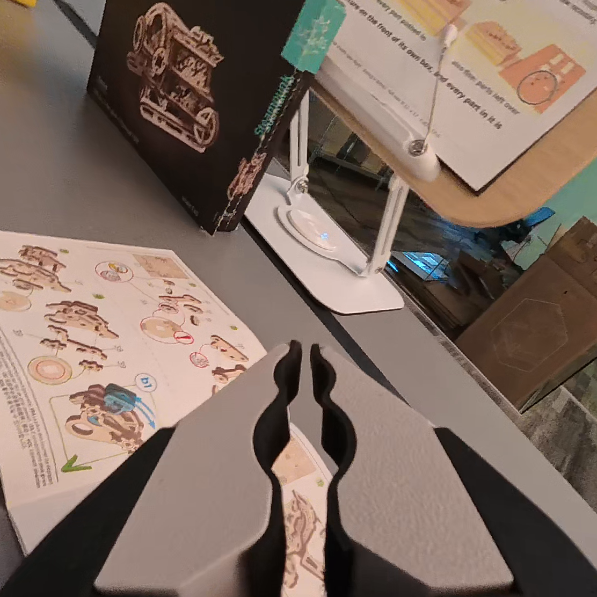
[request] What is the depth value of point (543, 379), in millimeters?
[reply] It's about 2343 millimeters away.
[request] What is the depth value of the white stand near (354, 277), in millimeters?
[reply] It's about 465 millimeters away.
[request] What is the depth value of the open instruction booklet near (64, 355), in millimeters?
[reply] It's about 181 millimeters away.
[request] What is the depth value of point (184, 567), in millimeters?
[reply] It's about 60 millimeters away.
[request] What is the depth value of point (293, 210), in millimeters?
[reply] It's about 487 millimeters away.
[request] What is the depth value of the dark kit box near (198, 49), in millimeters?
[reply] It's about 348 millimeters away.
